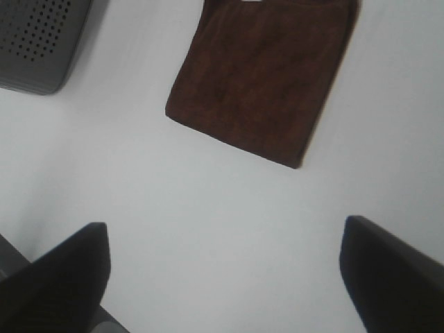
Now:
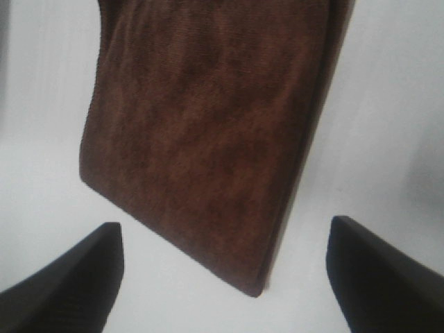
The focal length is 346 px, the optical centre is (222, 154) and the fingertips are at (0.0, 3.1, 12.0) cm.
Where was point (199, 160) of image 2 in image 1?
[263, 93]
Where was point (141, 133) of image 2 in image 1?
[222, 80]
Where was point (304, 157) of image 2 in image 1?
[330, 89]
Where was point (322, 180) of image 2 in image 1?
[340, 100]
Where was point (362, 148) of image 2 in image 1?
[361, 83]
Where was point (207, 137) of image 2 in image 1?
[271, 80]
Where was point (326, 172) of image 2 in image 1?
[341, 96]
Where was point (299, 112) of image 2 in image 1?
[331, 62]
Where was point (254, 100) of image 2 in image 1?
[304, 58]
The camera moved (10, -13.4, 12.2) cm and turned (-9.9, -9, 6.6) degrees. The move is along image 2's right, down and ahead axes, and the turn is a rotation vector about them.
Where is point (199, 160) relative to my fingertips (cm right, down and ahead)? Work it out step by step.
Match in image 1: (263, 93)
Lens distortion: small
Without the rotation = (263, 93) rotated by (9.9, 9, -6.6) degrees = (312, 18)
Shift in y = 18 - 160 = -142 px
Pixels from centre = 18 - 154 = -136 px
Depth = (focal length × move down - pixels from centre × move ahead) / shift = (346 × (-13.4) - (-136) × 12.2) / (-142) = (-4636.4 - (-1659.2)) / (-142) = -2977.2 / (-142) = 21.0 cm
Right of the camera = (x - centre x) × depth / focal length = (199 - 222) × 21.0 / 346 = -1.4 cm
Down from the camera = (y - centre y) × depth / focal length = (160 - 154) × 21.0 / 346 = 0.4 cm
Offset = (right, down, depth) - fingertips = (-1.4, 0.4, 21.0) - (0.0, 3.1, 12.0) = (-1.4, -2.7, 9.0) cm
Would the fingertips close on that exact spot? no
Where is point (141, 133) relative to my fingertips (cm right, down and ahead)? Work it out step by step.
Match in image 1: (222, 80)
Lens distortion: small
Without the rotation = (222, 80) rotated by (9.9, 9, -6.6) degrees = (266, 11)
Shift in x = 266 - 141 = 125 px
Pixels from centre = 266 - 222 = 44 px
Depth = (focal length × move right - pixels from centre × move ahead) / shift = (346 × 10 - 44 × 12.2) / 125 = (3460 - 536.8) / 125 = 2923.2 / 125 = 23.4 cm
Right of the camera = (x - centre x) × depth / focal length = (141 - 222) × 23.4 / 346 = -5.5 cm
Down from the camera = (y - centre y) × depth / focal length = (133 - 154) × 23.4 / 346 = -1.4 cm
Offset = (right, down, depth) - fingertips = (-5.5, -1.4, 23.4) - (0.0, 3.1, 12.0) = (-5.5, -4.5, 11.4) cm
Would the fingertips close on that exact spot? no
